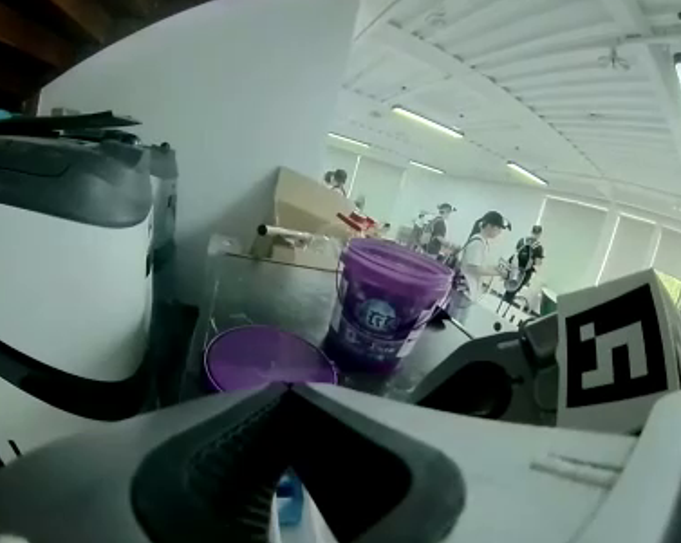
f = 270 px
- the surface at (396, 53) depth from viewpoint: 210 cm
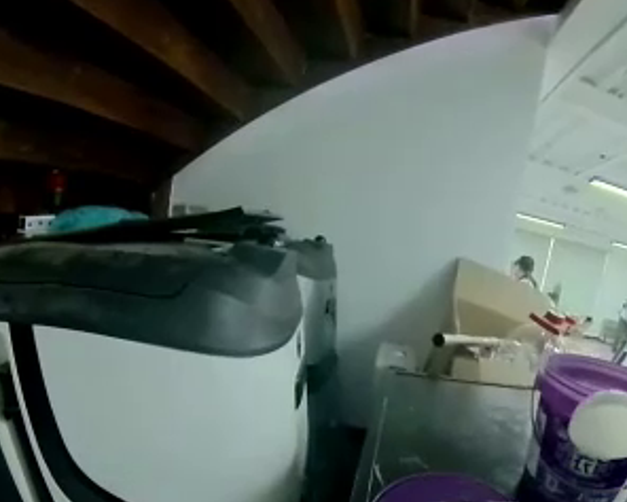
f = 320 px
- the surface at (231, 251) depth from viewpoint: 50 cm
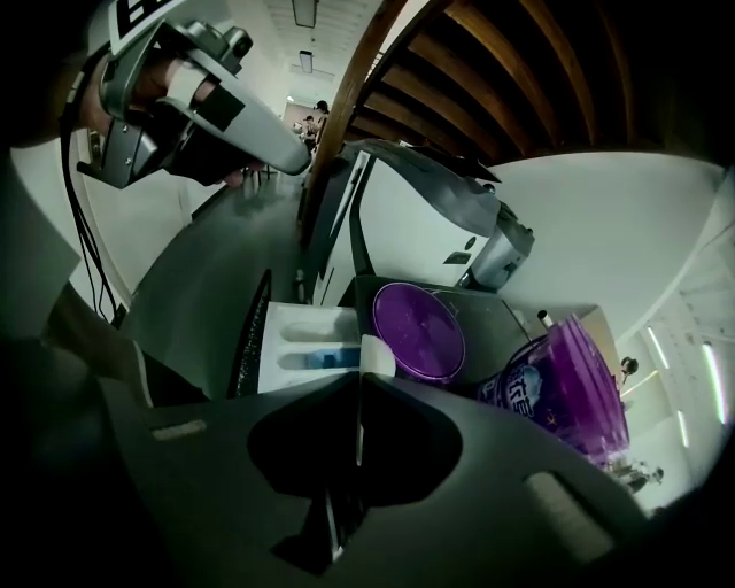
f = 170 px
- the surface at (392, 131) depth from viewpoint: 121 cm
